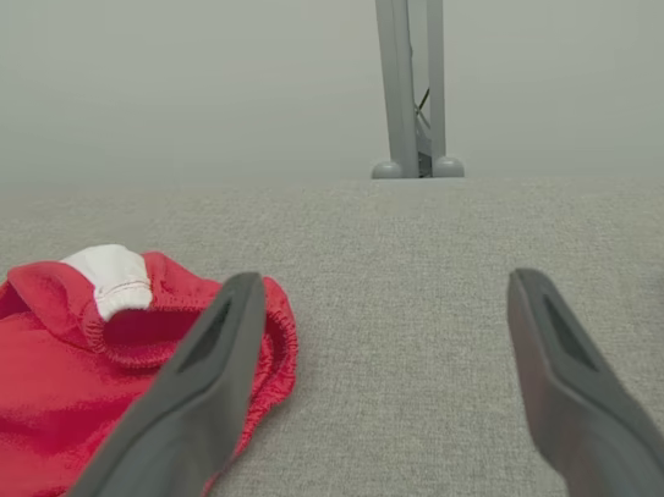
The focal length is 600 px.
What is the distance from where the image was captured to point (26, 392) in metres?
0.258

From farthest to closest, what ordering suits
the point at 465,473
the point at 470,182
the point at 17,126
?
1. the point at 17,126
2. the point at 470,182
3. the point at 465,473

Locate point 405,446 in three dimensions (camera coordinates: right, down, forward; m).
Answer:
(0.030, 0.082, 0.250)

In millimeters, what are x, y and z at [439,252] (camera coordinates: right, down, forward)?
(64, 2, 364)

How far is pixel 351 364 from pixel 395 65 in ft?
1.631

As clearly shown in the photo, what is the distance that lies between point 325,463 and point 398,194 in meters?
0.231

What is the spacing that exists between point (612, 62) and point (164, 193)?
1.665ft

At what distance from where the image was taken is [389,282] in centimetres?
34.3

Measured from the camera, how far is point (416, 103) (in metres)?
0.742

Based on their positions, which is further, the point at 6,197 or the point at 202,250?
the point at 6,197

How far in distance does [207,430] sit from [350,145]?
0.705 meters

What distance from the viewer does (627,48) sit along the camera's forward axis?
644mm

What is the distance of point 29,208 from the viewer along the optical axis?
0.499 m

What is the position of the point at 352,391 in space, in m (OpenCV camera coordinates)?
(0.009, 0.065, 0.277)

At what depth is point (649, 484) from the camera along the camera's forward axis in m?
0.065

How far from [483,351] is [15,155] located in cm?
77.5

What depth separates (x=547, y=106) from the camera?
2.291 ft

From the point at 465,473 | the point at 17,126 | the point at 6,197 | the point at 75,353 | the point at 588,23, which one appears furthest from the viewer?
the point at 17,126

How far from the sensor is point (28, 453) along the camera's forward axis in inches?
9.71

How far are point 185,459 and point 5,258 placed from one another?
1.314 feet

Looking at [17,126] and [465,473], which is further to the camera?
[17,126]

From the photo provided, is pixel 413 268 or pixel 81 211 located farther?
pixel 81 211

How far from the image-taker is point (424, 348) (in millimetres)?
294
